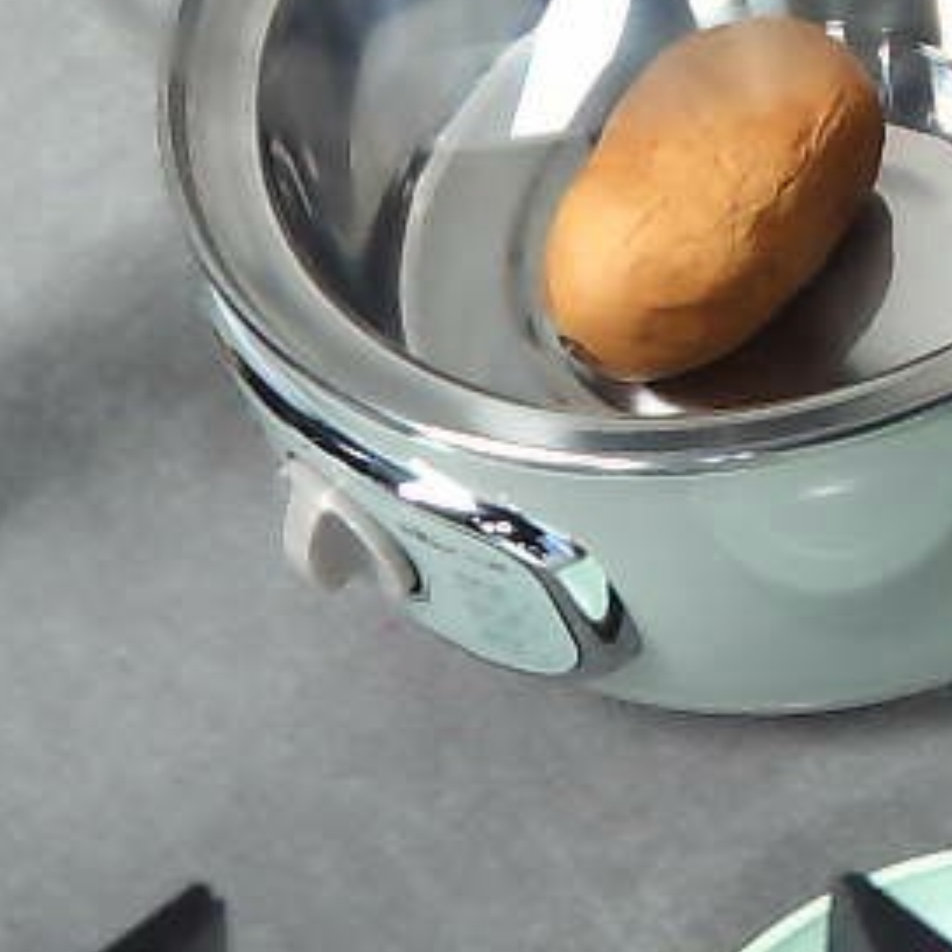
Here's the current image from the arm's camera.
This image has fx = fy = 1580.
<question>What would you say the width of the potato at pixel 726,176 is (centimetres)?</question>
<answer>The potato at pixel 726,176: about 5.7 cm.</answer>
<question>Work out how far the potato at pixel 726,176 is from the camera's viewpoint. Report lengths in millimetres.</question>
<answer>Around 337 mm.</answer>
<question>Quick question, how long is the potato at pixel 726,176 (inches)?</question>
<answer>3.4 in, roughly.</answer>
